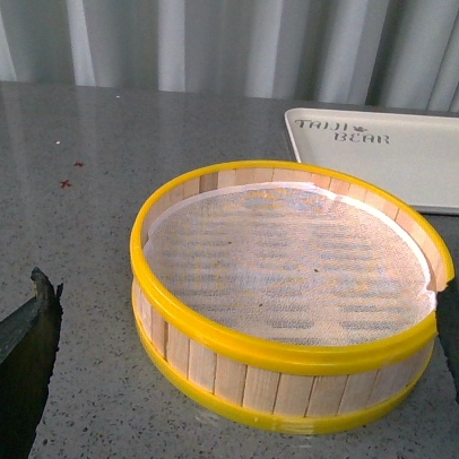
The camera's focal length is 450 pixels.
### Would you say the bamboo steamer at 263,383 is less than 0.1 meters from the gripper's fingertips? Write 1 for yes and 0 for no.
0

